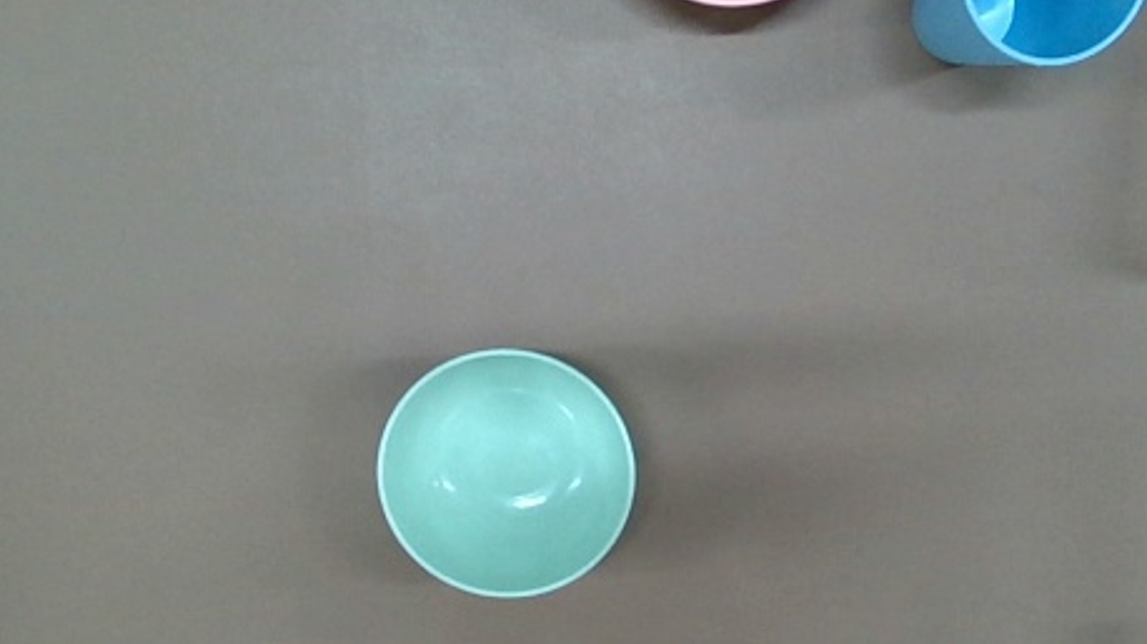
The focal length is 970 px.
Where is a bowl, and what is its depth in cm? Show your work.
Location: (504, 472)
Opposite edges: (379, 473), (634, 473)
Span in the image = 634 − 379 = 255 px
Actual span ≈ 13.6 cm
Distance = focal length × actual span / span in the image = 970 × 13.6 / 255 = 51.7 cm
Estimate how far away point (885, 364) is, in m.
0.549
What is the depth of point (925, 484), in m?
0.562
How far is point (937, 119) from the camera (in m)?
0.524
